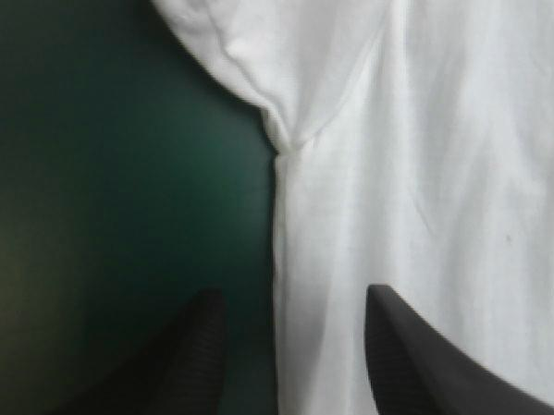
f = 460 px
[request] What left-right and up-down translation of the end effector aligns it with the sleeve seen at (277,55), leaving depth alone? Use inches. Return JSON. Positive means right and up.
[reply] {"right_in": -0.2, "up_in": 2.5}
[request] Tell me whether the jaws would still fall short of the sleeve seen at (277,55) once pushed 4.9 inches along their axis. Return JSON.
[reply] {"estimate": false}
